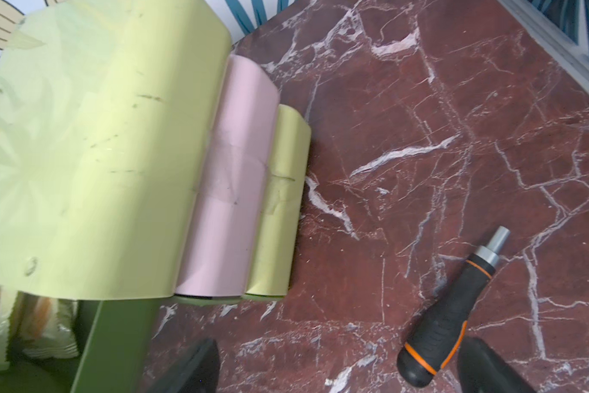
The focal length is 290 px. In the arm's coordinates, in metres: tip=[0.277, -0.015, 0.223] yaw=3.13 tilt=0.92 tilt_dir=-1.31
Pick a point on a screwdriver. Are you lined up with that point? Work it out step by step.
Screwdriver: at (433, 342)
Spot straight below the gripper: (409, 333)
Error right in the picture ~ 0.020 m
Error up in the picture ~ -0.005 m
Picture right, in the arm's axes = (cos(yaw), sin(yaw)) = (cos(3.13), sin(3.13)) = (-1.000, 0.012)
Picture up, in the arm's axes = (-sin(yaw), cos(yaw)) = (-0.012, -1.000)
Move = error right * picture right + error up * picture up = 0.020 * (-1.000, 0.012) + (-0.005) * (-0.012, -1.000) = (-0.020, 0.005) m
Goal = tip + move = (0.277, -0.015) + (-0.020, 0.005) = (0.257, -0.010) m
Length of the move = sqrt((-0.020)**2 + 0.005**2) = 0.021 m
Lined up (within 0.02 m)? 0.021 >= 0.02, so no
